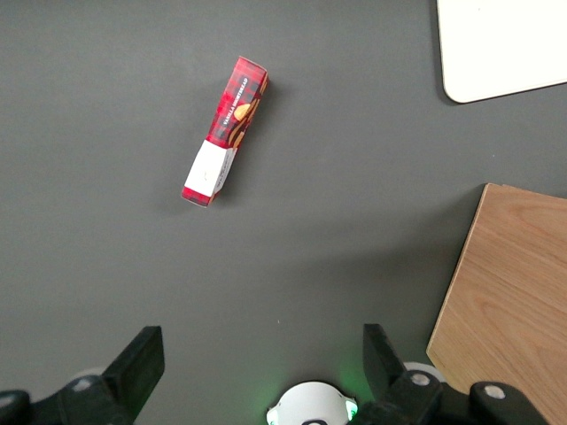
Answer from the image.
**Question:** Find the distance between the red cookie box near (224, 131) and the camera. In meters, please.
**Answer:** It's roughly 0.475 m from the lens.

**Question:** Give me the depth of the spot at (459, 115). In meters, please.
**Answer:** Somewhere near 0.573 m.

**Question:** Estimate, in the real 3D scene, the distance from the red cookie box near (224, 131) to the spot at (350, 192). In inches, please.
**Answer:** The distance is about 9.7 in.

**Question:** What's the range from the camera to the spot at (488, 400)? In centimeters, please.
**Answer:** 9.1 cm or so.

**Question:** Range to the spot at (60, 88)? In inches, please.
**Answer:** 21.5 in from the camera.

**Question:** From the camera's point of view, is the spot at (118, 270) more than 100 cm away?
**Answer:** no

